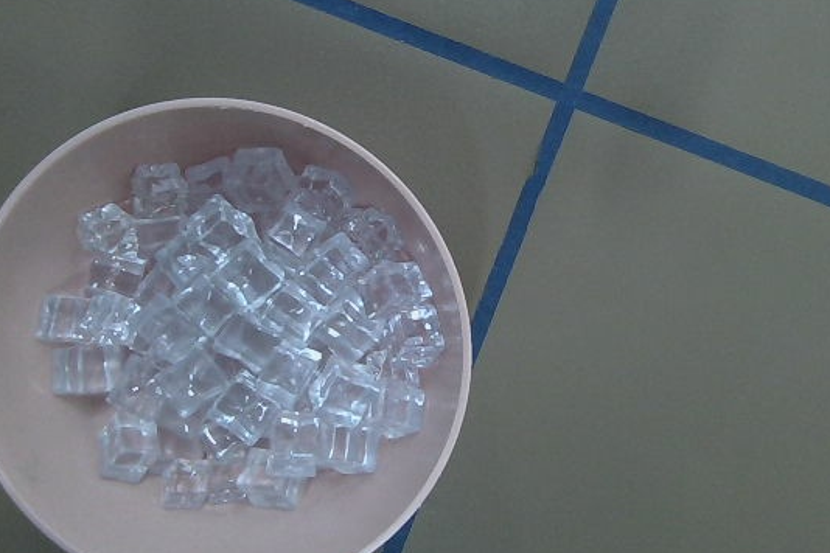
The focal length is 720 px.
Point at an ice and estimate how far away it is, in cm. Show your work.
Location: (83, 368)
Edge pixels: (87, 345), (87, 395)
Apparent span = 395 - 345 = 50 px
Actual span ≈ 2.3 cm
Depth = focal length * actual span / apparent span = 720 * 2.3 / 50 = 33.1 cm
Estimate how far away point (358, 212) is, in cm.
33.0
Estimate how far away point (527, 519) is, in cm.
39.2
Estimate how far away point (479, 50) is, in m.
0.369
